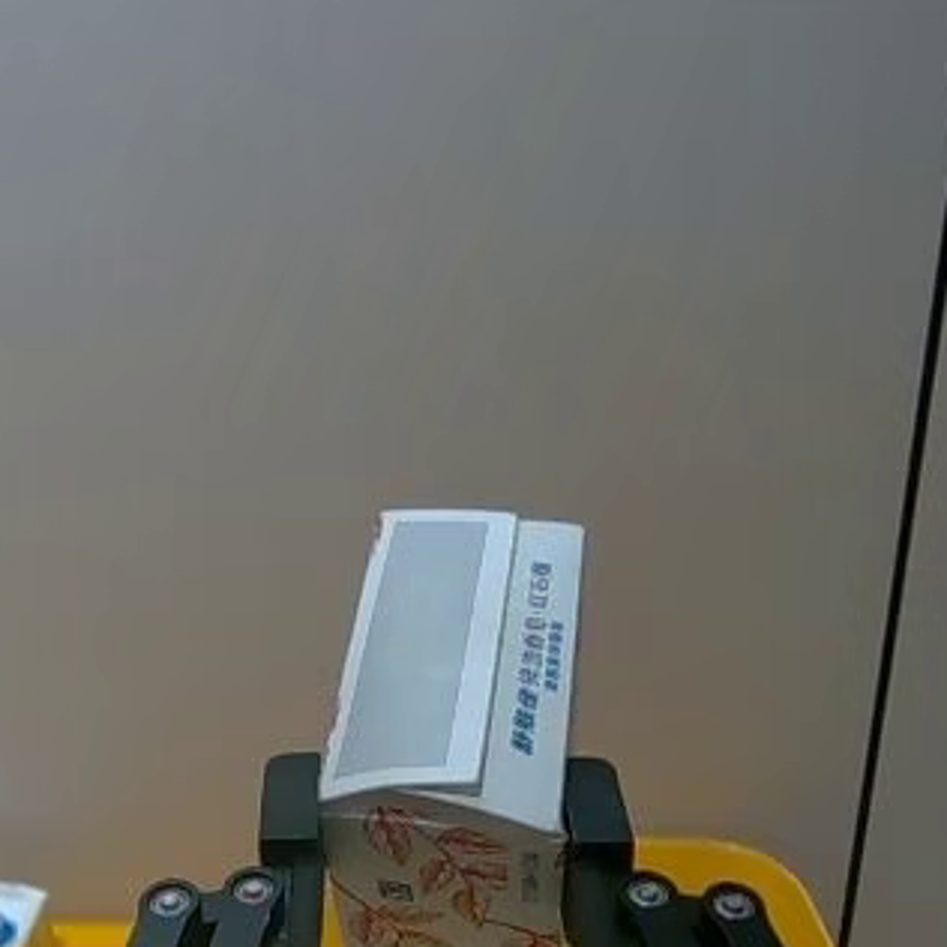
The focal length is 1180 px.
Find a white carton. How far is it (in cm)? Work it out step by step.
Position in the image: (442, 777)
Edges: (322, 770), (561, 782)
Span in the image = sqrt((561 - 322)^2 + (782 - 770)^2) = 239 px
True span ≈ 3.2 cm
Depth = focal length * true span / span in the image = 1180 * 3.2 / 239 = 15.8 cm
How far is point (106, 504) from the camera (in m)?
0.418
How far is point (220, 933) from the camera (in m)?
0.145
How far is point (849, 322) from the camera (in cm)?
36.7
